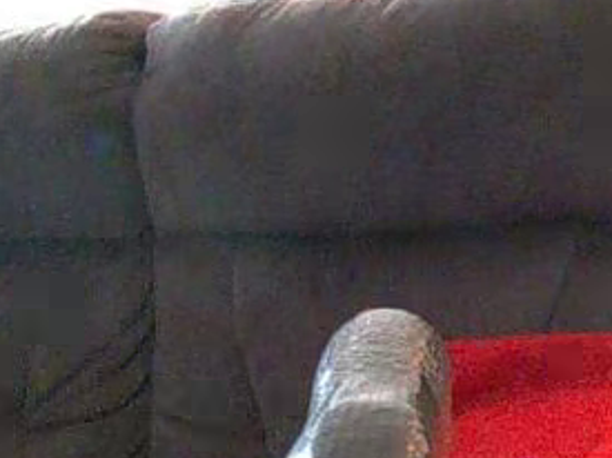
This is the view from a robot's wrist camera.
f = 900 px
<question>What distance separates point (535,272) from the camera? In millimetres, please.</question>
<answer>666 millimetres</answer>
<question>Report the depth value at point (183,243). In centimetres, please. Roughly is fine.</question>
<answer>86 centimetres</answer>
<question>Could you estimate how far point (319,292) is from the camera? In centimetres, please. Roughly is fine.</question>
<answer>77 centimetres</answer>
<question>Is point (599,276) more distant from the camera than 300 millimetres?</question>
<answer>Yep</answer>
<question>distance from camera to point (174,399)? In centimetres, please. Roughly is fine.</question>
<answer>86 centimetres</answer>
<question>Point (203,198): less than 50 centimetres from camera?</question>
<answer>Nope</answer>
